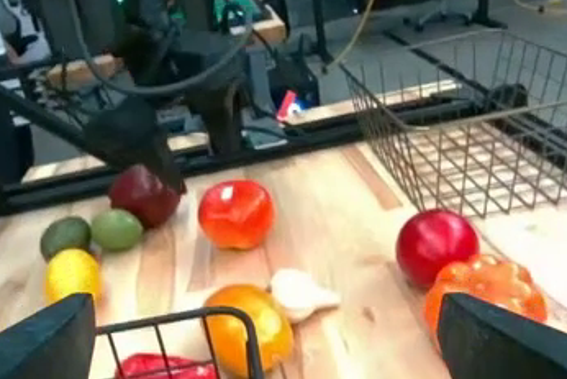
If this picture were rotated 90 degrees counterclockwise, which of the garlic or the tomato at (238,210) would be further left? Answer: the tomato
Reading the picture downward from its upper edge, which comes last, the tomato at (238,210) or the garlic? Answer: the garlic
